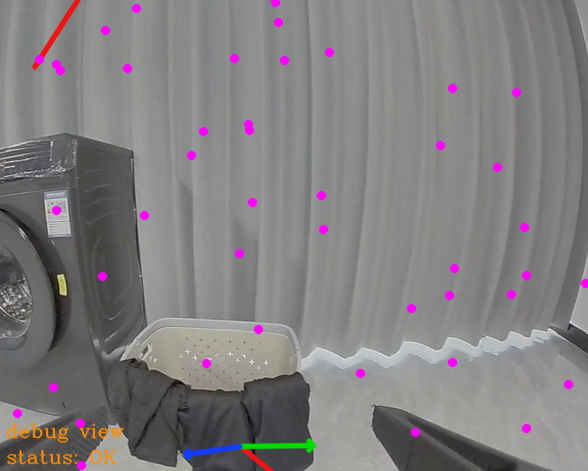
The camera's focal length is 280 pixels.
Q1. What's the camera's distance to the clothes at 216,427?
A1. 44.6 centimetres.

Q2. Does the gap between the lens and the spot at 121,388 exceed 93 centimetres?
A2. No.

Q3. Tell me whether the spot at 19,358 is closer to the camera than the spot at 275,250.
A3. Yes.

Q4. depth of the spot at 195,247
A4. 96.5 centimetres.

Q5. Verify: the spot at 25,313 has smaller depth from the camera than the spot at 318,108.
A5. Yes.

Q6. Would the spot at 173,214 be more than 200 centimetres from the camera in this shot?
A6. No.

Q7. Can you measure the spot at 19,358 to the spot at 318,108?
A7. 124.6 centimetres.

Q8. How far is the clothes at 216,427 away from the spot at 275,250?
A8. 66.9 centimetres.

